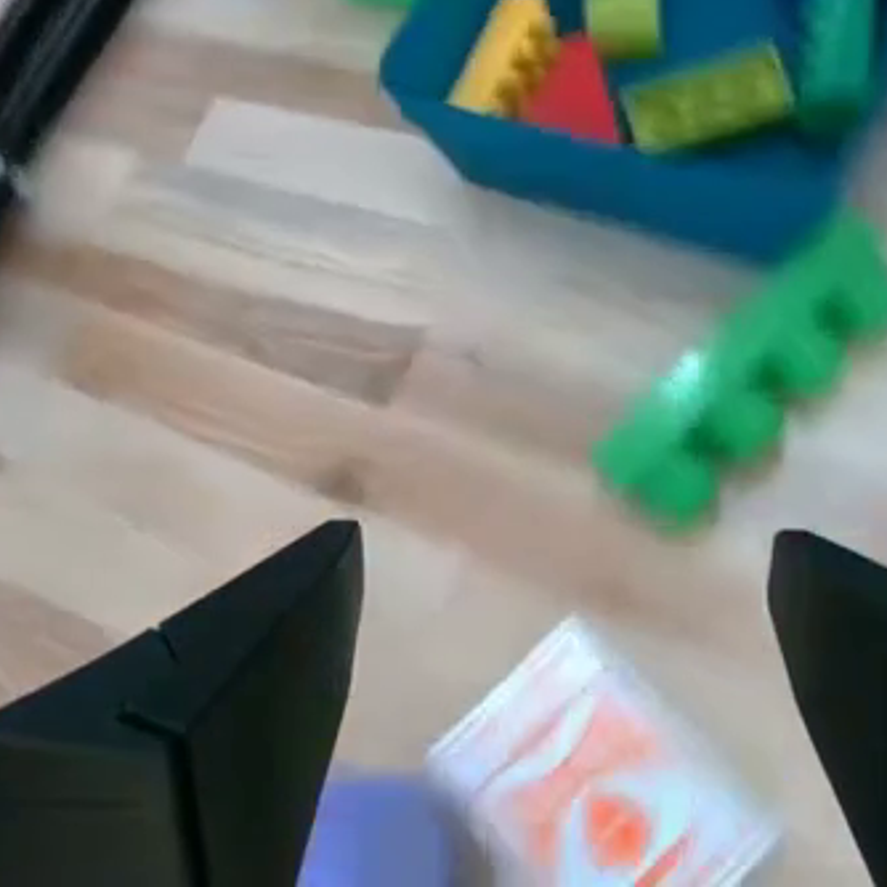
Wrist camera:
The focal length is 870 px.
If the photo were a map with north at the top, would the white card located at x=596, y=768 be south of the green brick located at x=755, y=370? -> yes
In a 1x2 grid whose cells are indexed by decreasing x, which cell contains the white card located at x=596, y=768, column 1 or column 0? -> column 0
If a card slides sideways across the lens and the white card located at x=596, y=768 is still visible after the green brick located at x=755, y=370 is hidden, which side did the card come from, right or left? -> right
